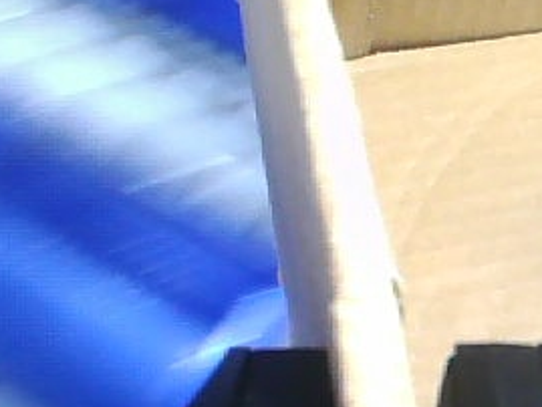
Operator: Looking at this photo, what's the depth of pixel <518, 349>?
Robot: 101 millimeters
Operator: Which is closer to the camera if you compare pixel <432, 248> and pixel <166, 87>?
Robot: pixel <432, 248>
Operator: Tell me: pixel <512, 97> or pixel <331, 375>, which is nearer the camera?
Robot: pixel <331, 375>
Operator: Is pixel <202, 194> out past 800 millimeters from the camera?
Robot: no
